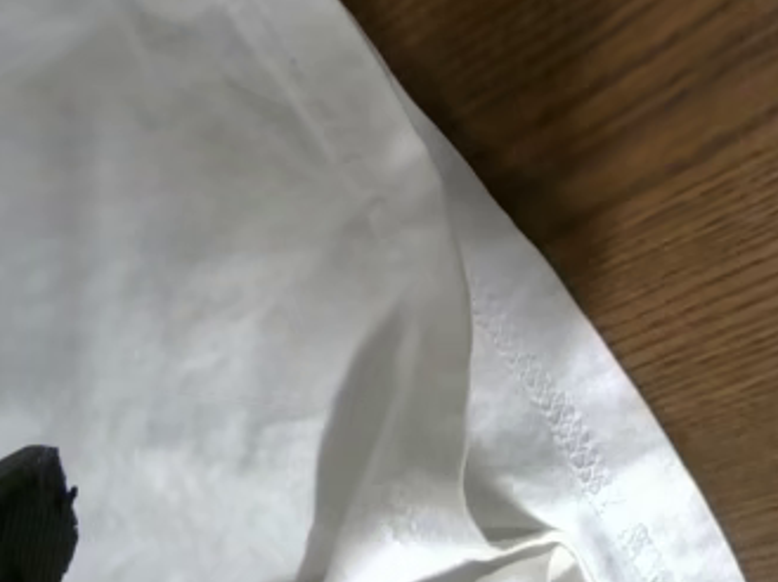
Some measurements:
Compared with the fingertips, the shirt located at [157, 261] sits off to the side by 5.8 cm to the left.
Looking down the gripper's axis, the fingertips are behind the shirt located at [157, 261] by 7.0 cm.
